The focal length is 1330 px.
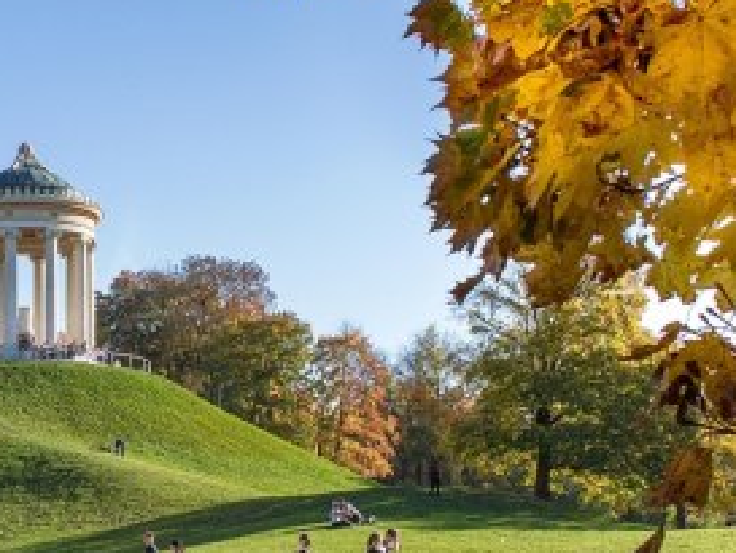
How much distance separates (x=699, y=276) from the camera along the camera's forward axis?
221 cm

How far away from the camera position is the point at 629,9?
176 cm

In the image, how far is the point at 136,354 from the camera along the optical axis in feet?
229

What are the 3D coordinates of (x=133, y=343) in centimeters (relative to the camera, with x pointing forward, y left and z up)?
(7450, 1336, -385)

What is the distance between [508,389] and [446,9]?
37935mm

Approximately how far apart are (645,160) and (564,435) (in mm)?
38491

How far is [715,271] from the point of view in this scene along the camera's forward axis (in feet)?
7.23

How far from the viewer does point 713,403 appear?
2.01 meters

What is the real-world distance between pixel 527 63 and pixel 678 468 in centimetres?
65

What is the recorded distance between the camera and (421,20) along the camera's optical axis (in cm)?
257

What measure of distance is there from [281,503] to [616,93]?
35982mm

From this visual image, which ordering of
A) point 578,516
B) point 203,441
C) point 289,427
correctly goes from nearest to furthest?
1. point 578,516
2. point 203,441
3. point 289,427

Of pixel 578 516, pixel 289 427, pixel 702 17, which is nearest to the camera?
pixel 702 17

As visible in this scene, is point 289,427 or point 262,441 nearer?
point 262,441

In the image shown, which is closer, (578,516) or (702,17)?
(702,17)

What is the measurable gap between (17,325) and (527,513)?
32.1 meters

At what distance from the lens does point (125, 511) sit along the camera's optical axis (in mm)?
36808

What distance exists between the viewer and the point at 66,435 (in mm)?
47457

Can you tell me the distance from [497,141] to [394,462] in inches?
2699

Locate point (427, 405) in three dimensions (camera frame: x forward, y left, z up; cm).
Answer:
(6739, -279, -647)

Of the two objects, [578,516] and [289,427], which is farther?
[289,427]

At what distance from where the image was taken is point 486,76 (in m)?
2.02

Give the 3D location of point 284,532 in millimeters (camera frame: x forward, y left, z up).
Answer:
(31841, 2035, -6156)
